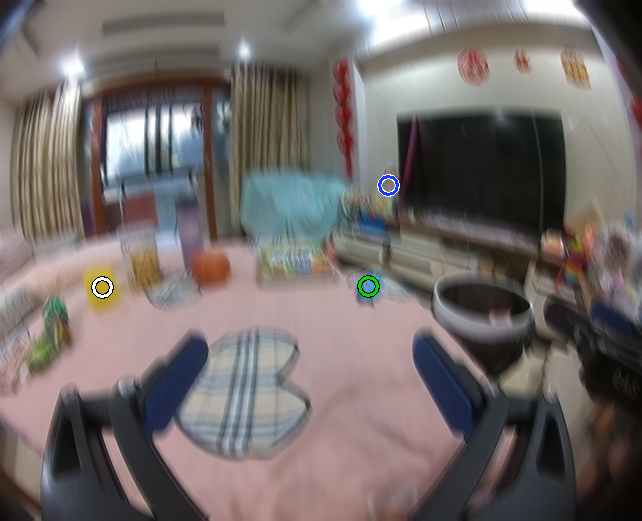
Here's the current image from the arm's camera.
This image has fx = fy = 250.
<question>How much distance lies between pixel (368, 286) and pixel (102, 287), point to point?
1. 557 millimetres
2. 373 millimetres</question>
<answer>1. 557 millimetres</answer>
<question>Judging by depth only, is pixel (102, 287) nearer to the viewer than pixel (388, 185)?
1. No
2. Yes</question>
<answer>2. Yes</answer>
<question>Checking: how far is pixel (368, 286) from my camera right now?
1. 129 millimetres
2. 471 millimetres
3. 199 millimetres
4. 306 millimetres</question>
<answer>2. 471 millimetres</answer>
